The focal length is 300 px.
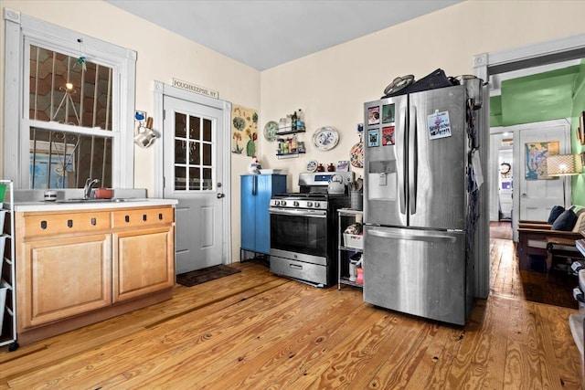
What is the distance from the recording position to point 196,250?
12.2 feet

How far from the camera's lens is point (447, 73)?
9.71ft

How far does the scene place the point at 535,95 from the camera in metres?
5.16

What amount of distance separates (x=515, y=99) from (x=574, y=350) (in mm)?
4881

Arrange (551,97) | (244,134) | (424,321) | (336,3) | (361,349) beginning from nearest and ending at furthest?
(361,349) → (424,321) → (336,3) → (244,134) → (551,97)

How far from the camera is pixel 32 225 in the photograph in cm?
197

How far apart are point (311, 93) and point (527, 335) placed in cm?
327

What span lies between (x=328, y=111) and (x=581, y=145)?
12.3 ft

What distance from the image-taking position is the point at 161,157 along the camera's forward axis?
3.32m

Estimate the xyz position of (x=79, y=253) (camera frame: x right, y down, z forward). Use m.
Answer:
(-1.52, 0.42, 2.17)

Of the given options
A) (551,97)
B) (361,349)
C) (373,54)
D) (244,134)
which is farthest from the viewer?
(551,97)

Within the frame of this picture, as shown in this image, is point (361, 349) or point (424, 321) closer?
point (361, 349)

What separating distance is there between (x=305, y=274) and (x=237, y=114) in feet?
7.67

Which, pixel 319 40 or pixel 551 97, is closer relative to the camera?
pixel 319 40

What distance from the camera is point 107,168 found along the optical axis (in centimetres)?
294

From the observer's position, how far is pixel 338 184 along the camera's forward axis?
336cm

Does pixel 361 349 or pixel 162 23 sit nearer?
pixel 361 349

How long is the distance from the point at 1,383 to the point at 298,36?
375 cm

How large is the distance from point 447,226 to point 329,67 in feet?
8.22

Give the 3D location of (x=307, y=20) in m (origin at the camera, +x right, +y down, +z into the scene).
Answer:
(0.16, -1.82, 3.16)

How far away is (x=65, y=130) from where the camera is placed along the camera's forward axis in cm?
269

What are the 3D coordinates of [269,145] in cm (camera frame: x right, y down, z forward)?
(-34, -72, 440)

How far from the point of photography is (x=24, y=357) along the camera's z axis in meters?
1.83
